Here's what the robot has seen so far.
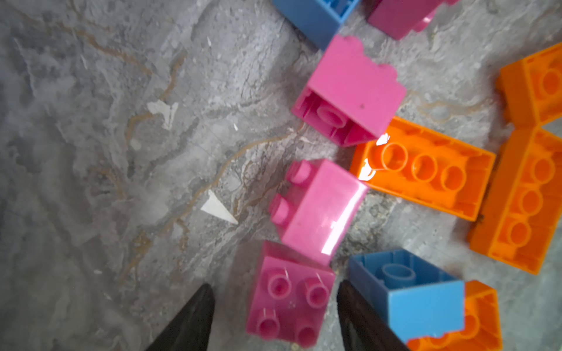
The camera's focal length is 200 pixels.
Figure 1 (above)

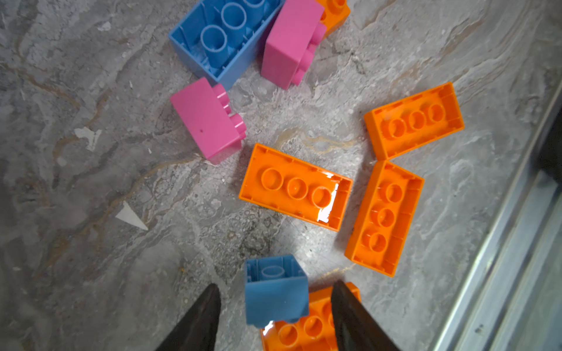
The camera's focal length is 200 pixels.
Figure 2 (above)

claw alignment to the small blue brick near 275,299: 0.1 centimeters to the right and 0.5 centimeters down.
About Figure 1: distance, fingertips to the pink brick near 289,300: 1.4 centimeters.
